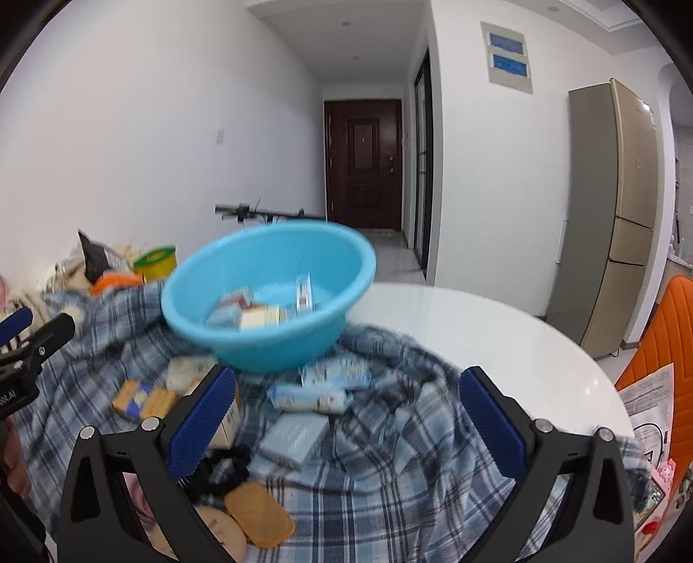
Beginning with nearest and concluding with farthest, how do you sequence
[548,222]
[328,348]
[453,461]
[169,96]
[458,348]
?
[453,461]
[328,348]
[458,348]
[169,96]
[548,222]

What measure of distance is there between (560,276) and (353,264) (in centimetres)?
180.5

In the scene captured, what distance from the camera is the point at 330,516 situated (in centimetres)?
15.5

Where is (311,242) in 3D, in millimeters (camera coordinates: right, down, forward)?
(-57, -83, 450)

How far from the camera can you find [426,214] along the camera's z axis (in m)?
2.450

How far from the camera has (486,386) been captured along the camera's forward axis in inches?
3.33

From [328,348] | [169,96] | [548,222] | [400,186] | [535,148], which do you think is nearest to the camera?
[328,348]

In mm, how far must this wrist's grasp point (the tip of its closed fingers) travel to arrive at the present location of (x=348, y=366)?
148

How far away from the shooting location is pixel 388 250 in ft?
10.750

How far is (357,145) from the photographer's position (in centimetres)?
358.5

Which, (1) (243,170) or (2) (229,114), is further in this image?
(1) (243,170)

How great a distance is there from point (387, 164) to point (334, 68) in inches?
65.36

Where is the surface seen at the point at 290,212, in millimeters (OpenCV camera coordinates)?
(-534, -773, 2522)

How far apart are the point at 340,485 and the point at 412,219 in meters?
3.295

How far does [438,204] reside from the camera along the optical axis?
151.4 centimetres

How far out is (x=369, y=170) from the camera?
372.7 cm

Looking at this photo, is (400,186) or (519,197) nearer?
(519,197)

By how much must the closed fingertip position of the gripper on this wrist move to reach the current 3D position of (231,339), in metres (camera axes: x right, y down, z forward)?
(-0.099, 0.006, 0.084)

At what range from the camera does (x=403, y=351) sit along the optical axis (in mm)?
305

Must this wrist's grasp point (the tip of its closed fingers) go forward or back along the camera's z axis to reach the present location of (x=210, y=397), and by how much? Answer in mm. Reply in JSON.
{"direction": "back", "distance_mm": 46}

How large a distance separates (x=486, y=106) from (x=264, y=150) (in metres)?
1.585

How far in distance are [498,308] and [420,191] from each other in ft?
8.242

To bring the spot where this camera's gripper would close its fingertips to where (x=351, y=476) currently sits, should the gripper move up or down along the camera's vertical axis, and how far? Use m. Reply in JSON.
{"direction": "down", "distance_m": 0.120}

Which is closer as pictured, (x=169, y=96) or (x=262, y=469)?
(x=262, y=469)

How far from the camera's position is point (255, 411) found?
10.16 inches

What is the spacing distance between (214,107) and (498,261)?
1.940m

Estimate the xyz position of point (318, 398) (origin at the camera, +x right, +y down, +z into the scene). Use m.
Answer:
(-0.025, 0.103, 0.239)
